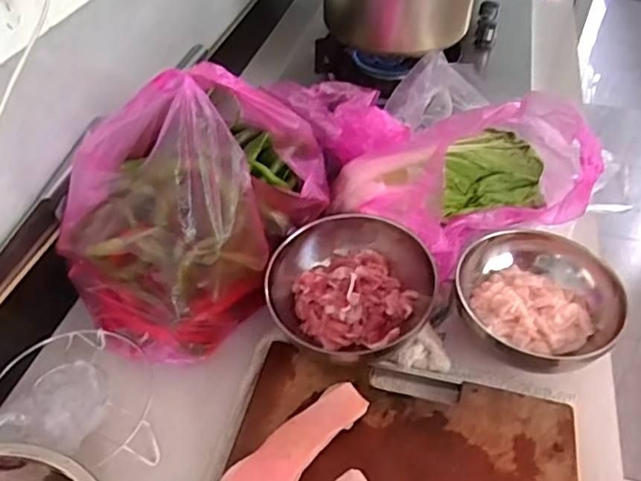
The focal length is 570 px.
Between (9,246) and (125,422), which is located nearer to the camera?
(125,422)

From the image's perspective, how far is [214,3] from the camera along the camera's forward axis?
38.88 inches

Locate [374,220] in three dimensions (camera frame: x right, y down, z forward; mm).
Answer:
(58, -21, 606)

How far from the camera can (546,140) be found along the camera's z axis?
712mm

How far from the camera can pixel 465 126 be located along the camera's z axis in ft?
1.940

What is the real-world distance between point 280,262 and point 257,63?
802 millimetres

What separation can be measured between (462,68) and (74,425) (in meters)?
0.583

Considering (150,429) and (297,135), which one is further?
(297,135)

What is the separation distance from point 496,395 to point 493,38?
73.9cm

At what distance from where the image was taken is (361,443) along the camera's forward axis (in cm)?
51.4

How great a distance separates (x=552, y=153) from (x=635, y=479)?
90.3 cm

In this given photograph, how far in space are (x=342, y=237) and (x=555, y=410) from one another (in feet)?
0.884

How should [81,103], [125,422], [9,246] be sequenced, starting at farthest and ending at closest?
[81,103], [9,246], [125,422]

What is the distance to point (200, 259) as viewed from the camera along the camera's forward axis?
520mm

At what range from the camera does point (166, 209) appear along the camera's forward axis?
52.4cm

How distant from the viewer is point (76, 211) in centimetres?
55.4

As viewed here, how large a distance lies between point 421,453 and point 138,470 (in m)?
0.258

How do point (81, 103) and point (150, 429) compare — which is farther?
point (81, 103)

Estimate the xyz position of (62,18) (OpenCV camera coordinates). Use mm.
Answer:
(-260, -224, 577)

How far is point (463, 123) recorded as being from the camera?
0.588 meters

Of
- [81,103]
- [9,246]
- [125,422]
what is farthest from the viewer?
[81,103]

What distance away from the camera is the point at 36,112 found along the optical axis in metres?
0.570

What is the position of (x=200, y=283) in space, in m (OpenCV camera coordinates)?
(-0.115, 0.041, 0.549)
